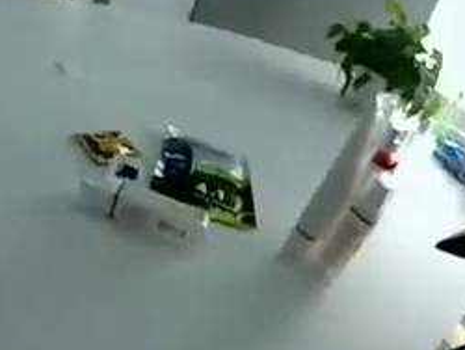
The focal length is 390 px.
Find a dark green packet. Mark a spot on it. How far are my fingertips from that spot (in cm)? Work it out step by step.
Where the fingertips would meet: at (175, 341), depth ~ 12.4 cm
Dark green packet: at (203, 181), depth ~ 45.0 cm
Forward = object depth - fingertip depth = 45.0 - 12.4 = 32.6 cm
Right of the fingertips ~ 2.6 cm
Down from the fingertips ~ -5.9 cm
Straight-line distance = sqrt(forward**2 + right**2 + down**2) = sqrt(32.6**2 + 2.6**2 + (-5.9)**2) = 33.2 cm
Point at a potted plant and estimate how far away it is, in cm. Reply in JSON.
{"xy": [393, 60], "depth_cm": 93.9}
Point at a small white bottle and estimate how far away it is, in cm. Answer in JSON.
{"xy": [138, 198], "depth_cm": 34.8}
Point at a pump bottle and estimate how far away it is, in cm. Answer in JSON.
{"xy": [374, 190], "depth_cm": 32.3}
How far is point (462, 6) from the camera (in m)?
1.89
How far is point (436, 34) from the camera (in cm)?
208.2
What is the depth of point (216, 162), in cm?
49.5
